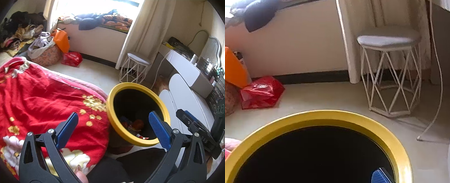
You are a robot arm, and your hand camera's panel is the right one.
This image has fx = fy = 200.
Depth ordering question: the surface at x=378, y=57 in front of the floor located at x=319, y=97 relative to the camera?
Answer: Yes
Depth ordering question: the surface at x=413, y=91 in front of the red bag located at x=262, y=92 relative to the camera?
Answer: Yes
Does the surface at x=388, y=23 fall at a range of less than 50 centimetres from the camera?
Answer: No
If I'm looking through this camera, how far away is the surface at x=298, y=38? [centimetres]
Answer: About 141 centimetres from the camera.
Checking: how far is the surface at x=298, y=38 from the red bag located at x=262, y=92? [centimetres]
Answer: Looks like 49 centimetres.
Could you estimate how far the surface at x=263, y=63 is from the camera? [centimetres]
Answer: Approximately 158 centimetres.
